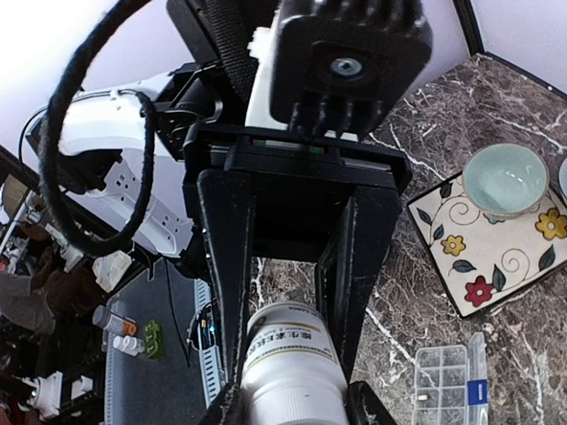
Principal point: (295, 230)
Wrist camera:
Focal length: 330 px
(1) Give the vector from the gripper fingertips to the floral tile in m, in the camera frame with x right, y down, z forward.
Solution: (0.256, -0.016, 0.289)
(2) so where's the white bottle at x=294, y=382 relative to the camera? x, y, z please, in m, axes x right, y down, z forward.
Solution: (0.000, 0.039, 0.079)
